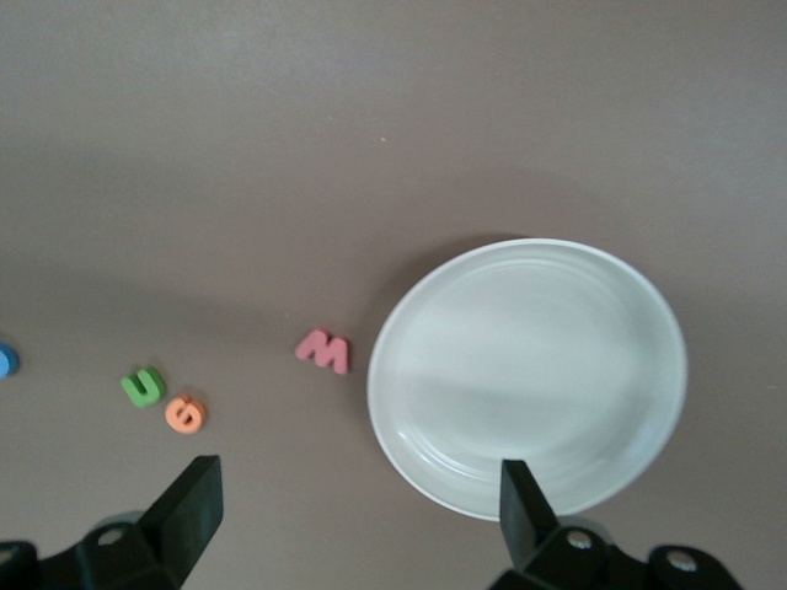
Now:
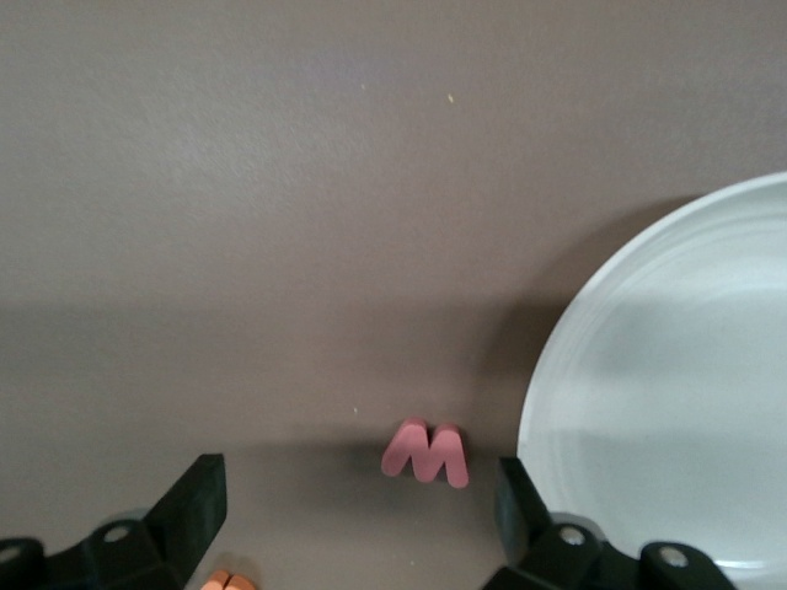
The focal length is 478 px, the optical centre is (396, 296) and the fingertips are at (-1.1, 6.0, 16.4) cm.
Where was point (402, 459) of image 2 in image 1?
[309, 350]
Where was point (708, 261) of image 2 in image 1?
[512, 275]
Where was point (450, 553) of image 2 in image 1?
[329, 412]
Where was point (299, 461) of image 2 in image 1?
[244, 337]
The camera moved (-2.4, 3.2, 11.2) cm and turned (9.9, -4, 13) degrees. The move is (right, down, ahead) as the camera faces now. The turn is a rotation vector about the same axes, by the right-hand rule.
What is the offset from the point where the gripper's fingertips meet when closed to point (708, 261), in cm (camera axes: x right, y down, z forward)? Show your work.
Match in image 1: (512, 275)
Lens distortion: small
Corrected for the turn = (512, 275) rotated by (-9.9, 4, -13) degrees = (550, 328)
Disparity in x = 550 − 708 = -158 px
Pixels from centre = 550 − 396 = 154 px
Depth = (focal length × move right − pixels from centre × move ahead) / disparity = (478 × (-2.4) − 154 × 11.2) / (-158) = (-1147.2 − 1724.8) / (-158) = -2872 / (-158) = 18.2 cm
Right of the camera = (x − centre x) × depth / focal length = (708 − 396) × 18.2 / 478 = 11.9 cm
Down from the camera = (y − centre y) × depth / focal length = (261 − 296) × 18.2 / 478 = -1.3 cm
From the fingertips = (right, down, depth) − fingertips = (11.9, -1.3, 18.2) − (-1.1, 6.0, 16.4) = (13.0, -7.3, 1.8) cm
Between the fingers? no
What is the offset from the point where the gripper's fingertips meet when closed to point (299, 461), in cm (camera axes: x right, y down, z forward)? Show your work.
Match in image 1: (244, 337)
Lens distortion: small
Corrected for the turn = (244, 337) rotated by (-9.9, 4, -13) degrees = (298, 451)
Disparity in y = 451 − 461 = -10 px
Pixels from centre = 451 − 296 = 155 px
Depth = (focal length × move down − pixels from centre × move ahead) / disparity = (478 × 3.2 − 155 × 11.2) / (-10) = (1529.6 − 1736) / (-10) = -206.4 / (-10) = 20.6 cm
Right of the camera = (x − centre x) × depth / focal length = (299 − 396) × 20.6 / 478 = -4.2 cm
Down from the camera = (y − centre y) × depth / focal length = (461 − 296) × 20.6 / 478 = 7.1 cm
From the fingertips = (right, down, depth) − fingertips = (-4.2, 7.1, 20.6) − (-1.1, 6.0, 16.4) = (-3.1, 1.1, 4.2) cm
Between the fingers? no
